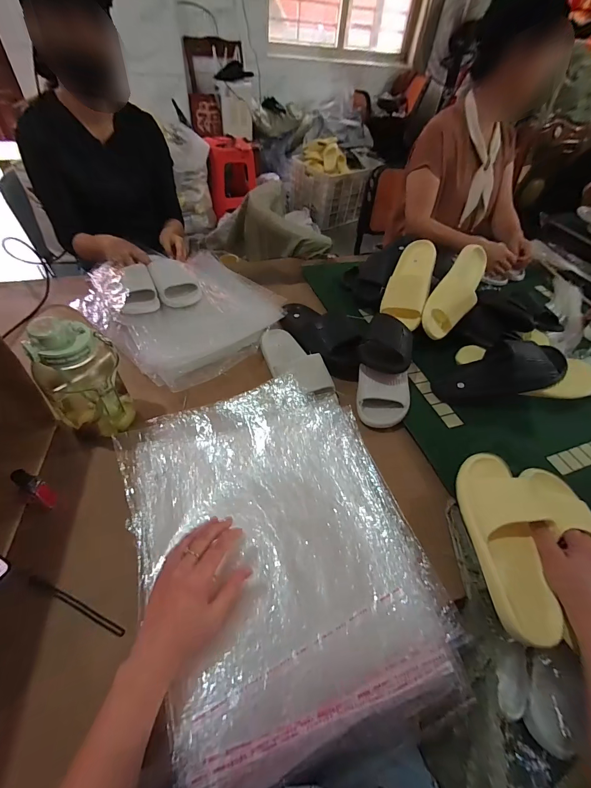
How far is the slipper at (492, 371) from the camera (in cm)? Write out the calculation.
Edges: (431, 385), (566, 358)
Real span across the view ≈ 29.0 cm
Span in pixels = sqrt((566 - 431)^2 + (385 - 358)^2) = 138 px
Focal length ≈ 330 px
Depth = focal length * real span / span in pixels = 330 * 29.0 / 138 = 69.3 cm
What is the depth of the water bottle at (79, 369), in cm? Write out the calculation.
Edges: (59, 315), (99, 436)
Real span across the view ≈ 19.7 cm
Span in pixels = sqrt((99 - 59)^2 + (436 - 315)^2) = 127 px
Depth = focal length * real span / span in pixels = 330 * 19.7 / 127 = 51.2 cm
